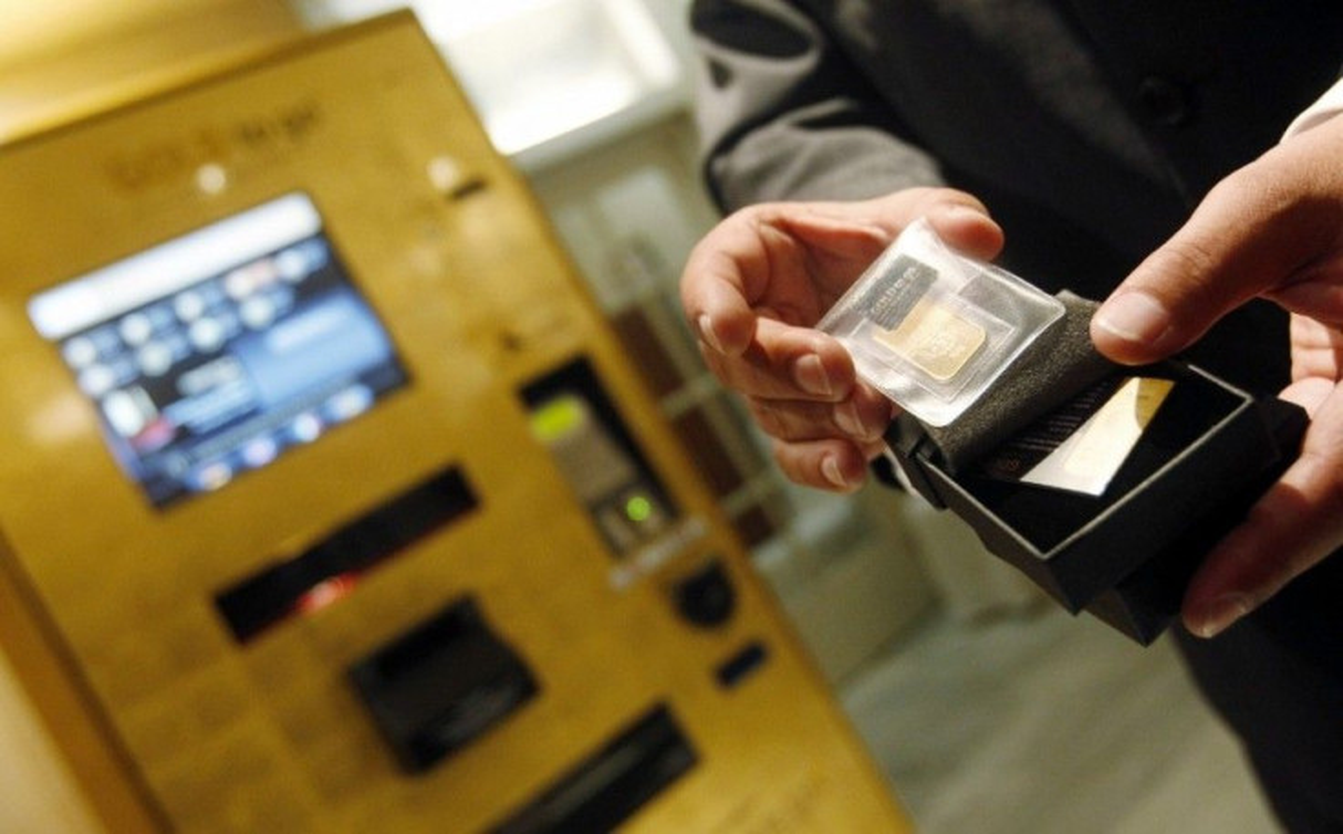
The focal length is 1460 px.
**Question:** Estimate depth: the black presentation box seen at x=1135, y=506. Use centimetres. Round it.
**Answer:** 35 cm

**Question:** Which has the larger distance to the camera, the surface at x=864, y=378 or the surface at x=1261, y=528?
**Answer:** the surface at x=864, y=378

**Question:** Distance of the clear plastic packaging seen at x=936, y=323 from the lens? Use centimetres. Round it.
**Answer:** 43 cm

**Question:** depth of the surface at x=1318, y=42
Use centimetres. Round it.
**Answer:** 46 cm

**Question:** What's the distance from my viewpoint to the surface at x=1172, y=4? Use centimetres. Round it.
**Answer:** 46 cm

**Question:** From the clear plastic packaging seen at x=936, y=323, how far is the black presentation box seen at x=1135, y=506? Use centimetres. Round it.
**Answer:** 10 cm

**Question:** What's the straight distance from the surface at x=1318, y=42 over to the surface at x=1261, y=528? Use centimetres. Round it.
**Answer:** 19 cm

